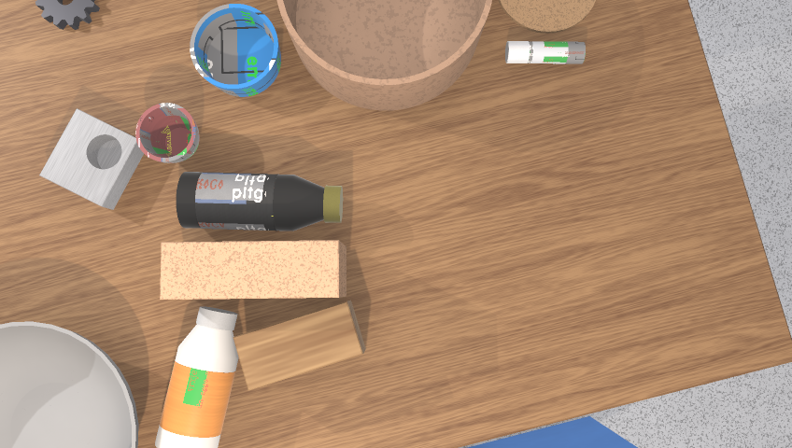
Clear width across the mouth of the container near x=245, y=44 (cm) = 7
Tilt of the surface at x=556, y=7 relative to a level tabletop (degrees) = 0
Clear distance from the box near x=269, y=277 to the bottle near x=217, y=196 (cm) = 1
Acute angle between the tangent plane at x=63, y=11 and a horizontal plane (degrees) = 0
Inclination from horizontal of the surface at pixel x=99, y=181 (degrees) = 0
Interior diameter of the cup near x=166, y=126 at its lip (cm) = 4
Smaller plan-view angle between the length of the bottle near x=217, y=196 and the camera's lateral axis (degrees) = 2
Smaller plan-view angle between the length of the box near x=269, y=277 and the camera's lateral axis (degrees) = 1
